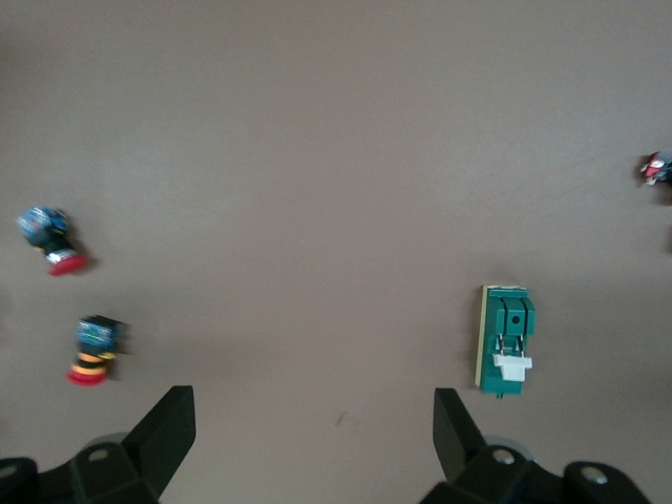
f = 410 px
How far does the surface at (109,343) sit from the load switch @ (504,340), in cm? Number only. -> 44.9
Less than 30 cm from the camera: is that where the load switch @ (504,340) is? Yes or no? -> no
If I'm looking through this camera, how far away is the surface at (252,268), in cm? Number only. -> 48.4
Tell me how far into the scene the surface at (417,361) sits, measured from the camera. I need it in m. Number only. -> 0.492
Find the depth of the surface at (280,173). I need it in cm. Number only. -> 47.5
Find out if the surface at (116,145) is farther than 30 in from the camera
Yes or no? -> no
